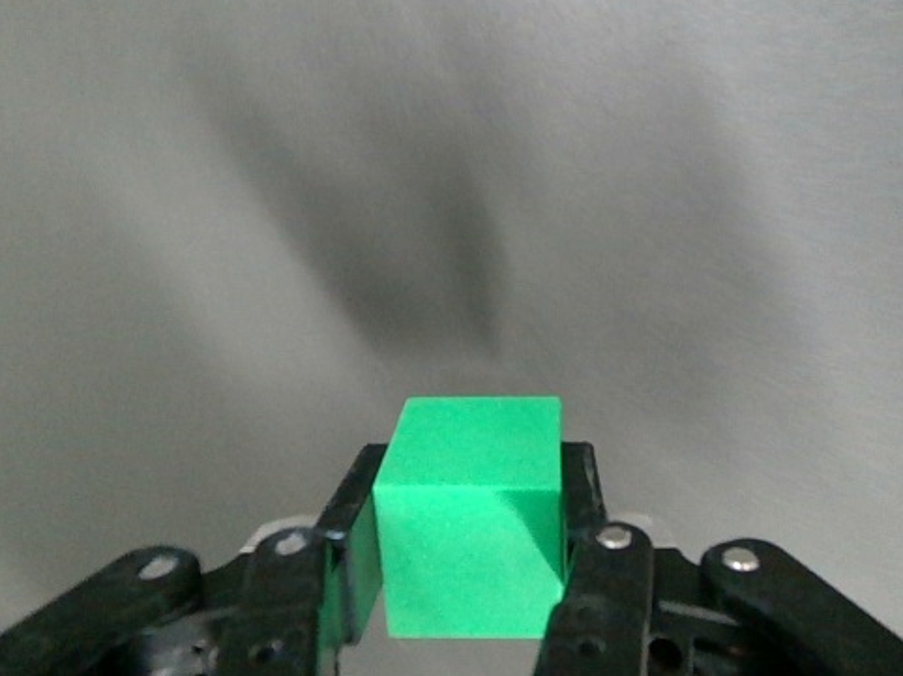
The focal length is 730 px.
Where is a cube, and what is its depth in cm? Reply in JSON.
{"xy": [469, 482], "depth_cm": 12.8}
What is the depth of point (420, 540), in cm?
13.0
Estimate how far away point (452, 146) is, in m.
0.19
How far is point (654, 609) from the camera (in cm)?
10.4
